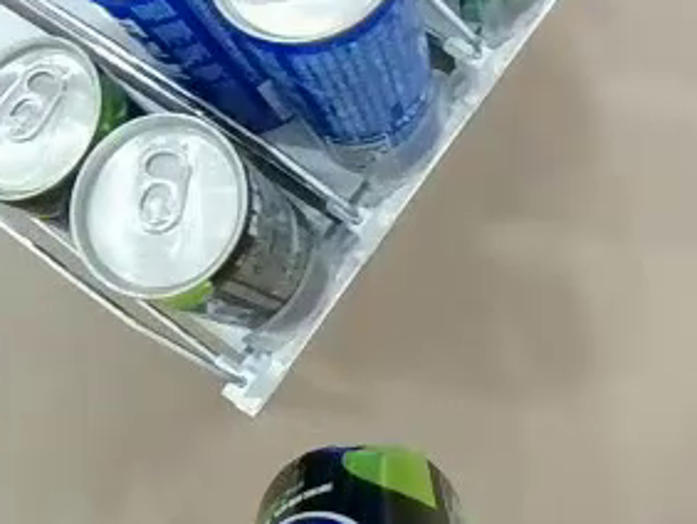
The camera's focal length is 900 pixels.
Prompt: What's the distance to pixel (x=460, y=396) from the camera position?
Response: ~344 millimetres

Prompt: how far apart pixel (x=460, y=396) and pixel (x=473, y=465)
Response: ~28 millimetres

Prompt: Quick one: depth of pixel (x=473, y=465)?
Response: ~338 millimetres

Prompt: Compare the depth of pixel (x=127, y=258) and pixel (x=70, y=258); which is closer to the camera?
Response: Pixel (x=127, y=258)

Prompt: Is pixel (x=530, y=490) at less than 200 millimetres from the camera? (yes/no)
Response: No

Prompt: Find the distance between pixel (x=317, y=181) and the camera.
Response: ~344 millimetres

Prompt: Estimate how far from the lens pixel (x=379, y=302) is.
Response: ~355 millimetres

Prompt: So how far is pixel (x=530, y=490) from pixel (x=70, y=258)?
Response: ~218 millimetres

